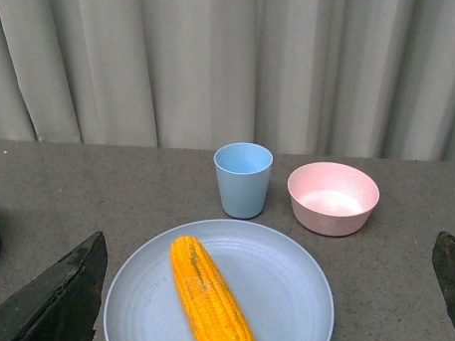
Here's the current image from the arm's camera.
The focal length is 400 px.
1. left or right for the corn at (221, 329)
I'm going with left.
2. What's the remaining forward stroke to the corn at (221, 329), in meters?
0.141 meters in the pointing direction.
